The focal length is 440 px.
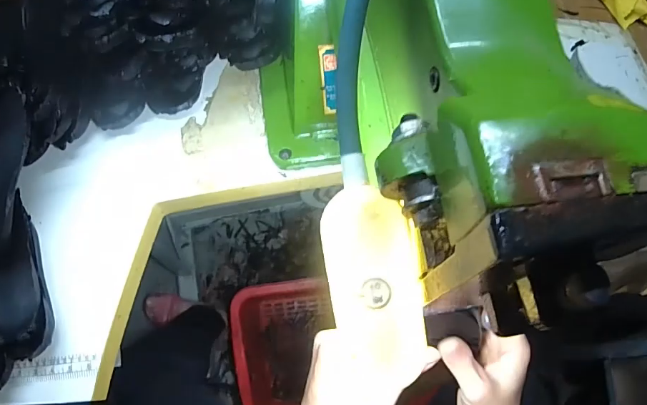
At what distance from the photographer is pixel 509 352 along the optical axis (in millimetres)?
301

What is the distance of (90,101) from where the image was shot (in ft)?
1.527

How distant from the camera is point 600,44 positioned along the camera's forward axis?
1.971 ft

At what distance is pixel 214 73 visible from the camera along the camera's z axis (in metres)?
0.527

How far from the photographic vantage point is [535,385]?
44.63 inches

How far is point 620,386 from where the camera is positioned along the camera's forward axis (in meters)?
0.723

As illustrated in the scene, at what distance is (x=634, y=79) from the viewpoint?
579 millimetres

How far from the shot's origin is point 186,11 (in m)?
0.380

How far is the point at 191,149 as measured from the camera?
489 mm
